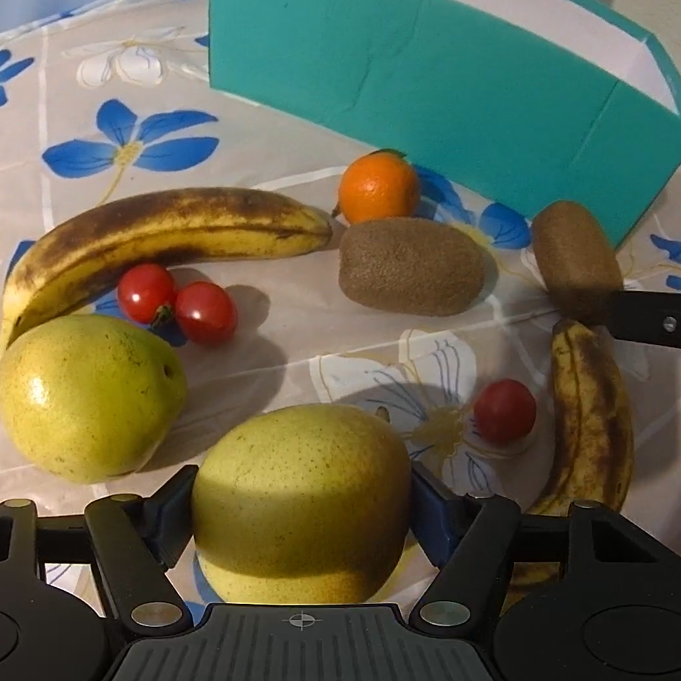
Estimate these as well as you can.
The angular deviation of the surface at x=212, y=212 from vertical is 77 degrees.
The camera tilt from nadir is 31 degrees.
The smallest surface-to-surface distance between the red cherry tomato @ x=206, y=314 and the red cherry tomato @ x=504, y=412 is 4 inches.
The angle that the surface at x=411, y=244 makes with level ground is 11 degrees.
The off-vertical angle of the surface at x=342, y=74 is 1 degree.
